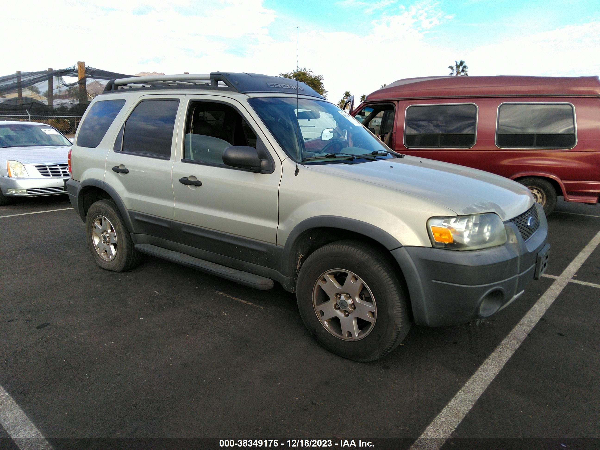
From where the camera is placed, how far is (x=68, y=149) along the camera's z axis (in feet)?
29.9

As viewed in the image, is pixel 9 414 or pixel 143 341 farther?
pixel 143 341

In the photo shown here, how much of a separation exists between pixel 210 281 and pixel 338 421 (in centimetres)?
241

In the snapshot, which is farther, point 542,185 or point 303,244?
point 542,185

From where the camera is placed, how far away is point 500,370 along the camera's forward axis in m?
2.93

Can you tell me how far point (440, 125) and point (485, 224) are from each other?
5.12 metres

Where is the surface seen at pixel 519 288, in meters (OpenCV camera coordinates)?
(1.45, 0.42, 2.84)

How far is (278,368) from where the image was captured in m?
2.94

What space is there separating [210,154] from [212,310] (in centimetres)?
138

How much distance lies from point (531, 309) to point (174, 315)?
3.17 meters

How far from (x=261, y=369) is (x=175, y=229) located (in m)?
1.66

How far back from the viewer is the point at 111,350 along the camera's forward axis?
3150mm

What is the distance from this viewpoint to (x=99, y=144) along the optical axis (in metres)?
4.57

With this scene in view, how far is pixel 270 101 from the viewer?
365 cm

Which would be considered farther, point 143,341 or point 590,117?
point 590,117

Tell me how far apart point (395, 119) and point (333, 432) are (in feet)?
20.4

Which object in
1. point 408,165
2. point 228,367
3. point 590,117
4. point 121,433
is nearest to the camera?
point 121,433

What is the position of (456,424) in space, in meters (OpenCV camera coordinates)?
(0.88, 1.12, 2.42)

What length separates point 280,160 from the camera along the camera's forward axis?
3.24 m

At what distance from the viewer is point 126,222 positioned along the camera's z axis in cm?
439

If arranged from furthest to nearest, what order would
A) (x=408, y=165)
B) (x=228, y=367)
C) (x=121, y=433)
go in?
(x=408, y=165), (x=228, y=367), (x=121, y=433)

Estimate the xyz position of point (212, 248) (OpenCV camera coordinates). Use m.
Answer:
(-0.76, 0.21, 3.74)

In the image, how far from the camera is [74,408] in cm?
252
